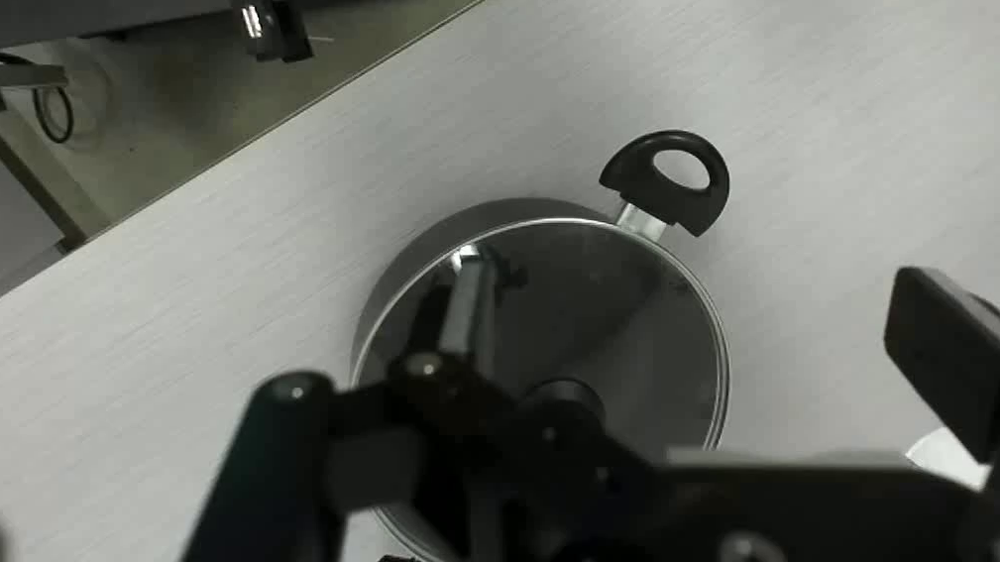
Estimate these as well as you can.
Measured point to point, the black handle at (659, 202) and the lid at (644, 325) are 8 cm apart.
In reality, the black handle is 7 cm wide.
